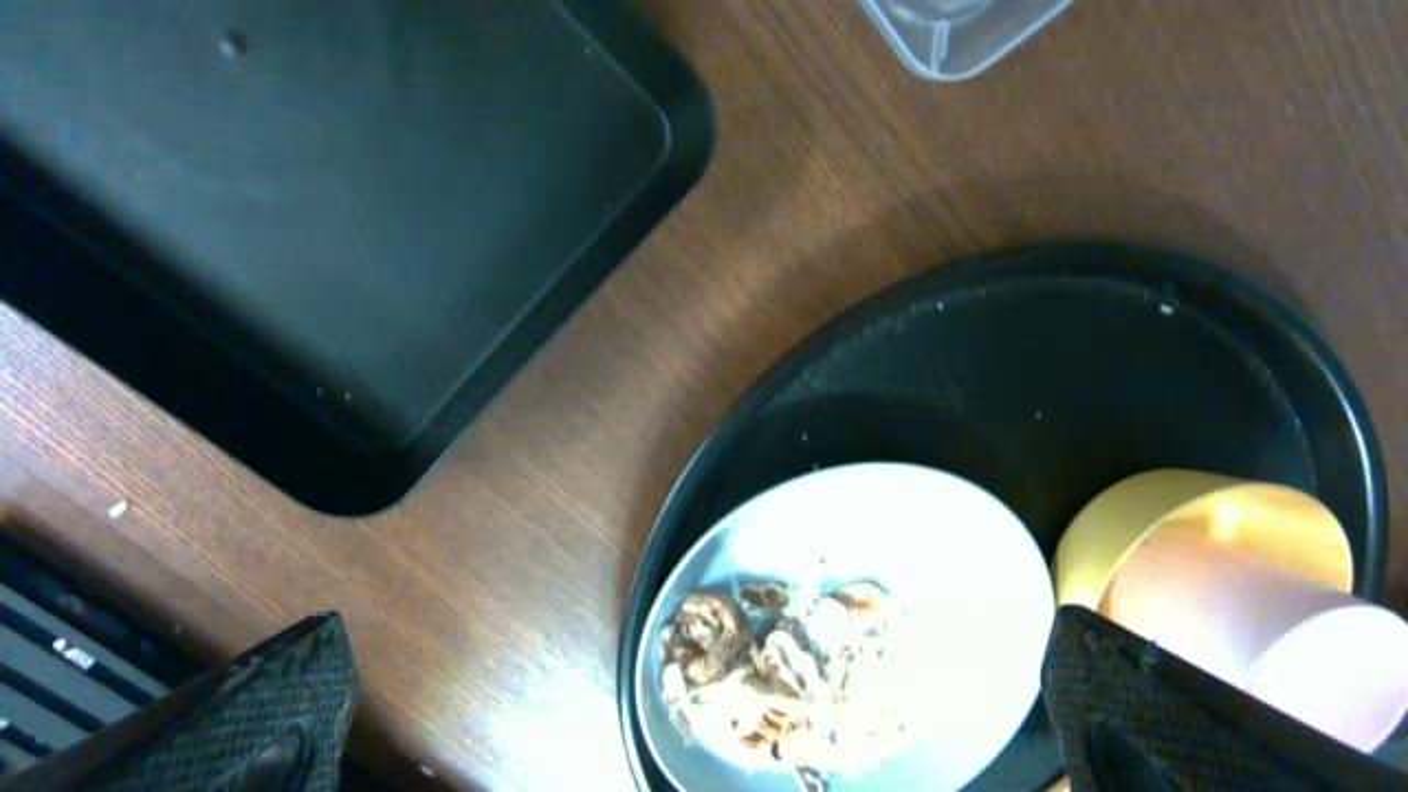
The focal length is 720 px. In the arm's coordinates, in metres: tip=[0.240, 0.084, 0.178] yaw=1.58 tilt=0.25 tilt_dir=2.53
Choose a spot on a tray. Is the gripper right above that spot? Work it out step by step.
Tray: pixel (1063, 366)
Going straight down, the gripper lands at: (631, 362)
Offset right in the image ≈ 0.183 m
Offset up in the image ≈ -0.005 m
Image right, in the arm's axes = (cos(yaw), sin(yaw)) = (cos(1.58), sin(1.58)) = (-0.009, 1.000)
Image up, in the arm's axes = (-sin(yaw), cos(yaw)) = (-1.000, -0.009)
Move = offset right · image right + offset up · image up = 0.183 · (-0.009, 1.000) + (-0.005) · (-1.000, -0.009) = (0.003, 0.183) m
Goal = tip + move = (0.240, 0.084) + (0.003, 0.183) = (0.243, 0.267) m
Length of the move = √(0.003² + 0.183²) = 0.183 m
Lined up (within 0.02 m)? 0.183 ≥ 0.02, so no
